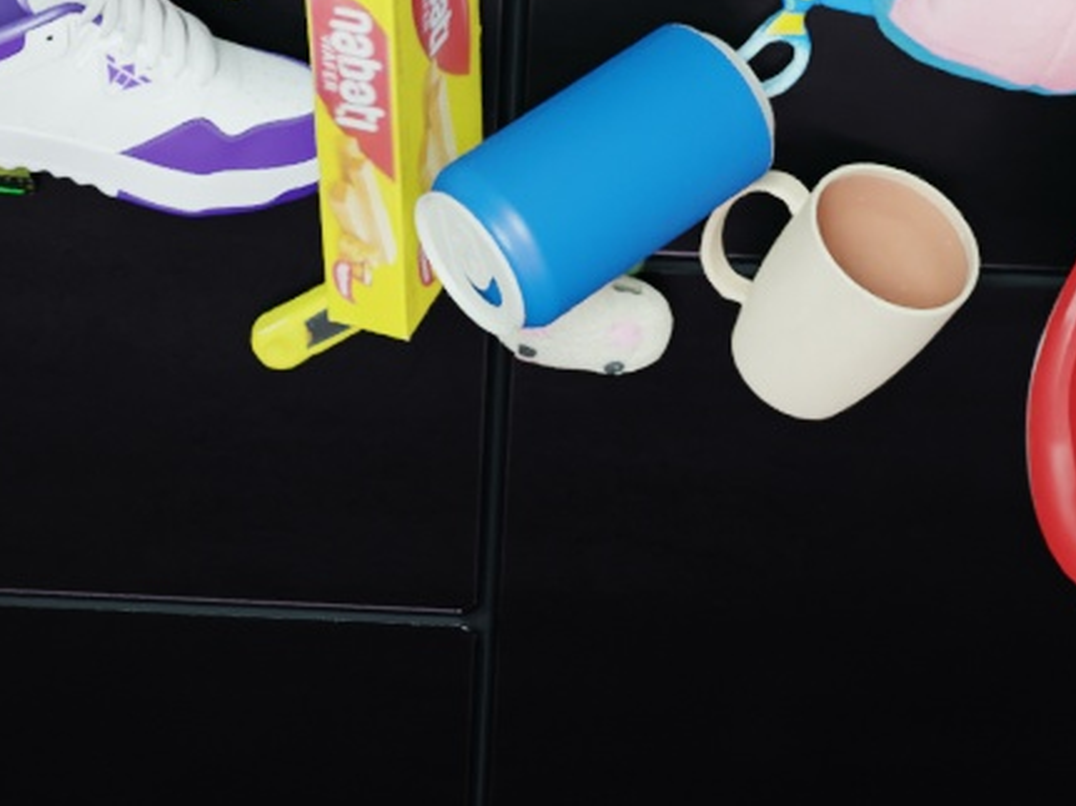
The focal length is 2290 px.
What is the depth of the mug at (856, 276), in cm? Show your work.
Opposite edges: (702, 269), (980, 269)
True size ≈ 12.7 cm
Apparent size = 980 - 702 = 278 px
Depth = focal length * true size / apparent size = 2290 * 12.7 / 278 = 104.6 cm
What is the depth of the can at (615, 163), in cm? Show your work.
Opposite edges: (440, 284), (752, 76)
True size ≈ 15.9 cm
Apparent size = sqrt((752 - 440)^2 + (284 - 76)^2) = 375 px
Depth = focal length * true size / apparent size = 2290 * 15.9 / 375 = 97.1 cm
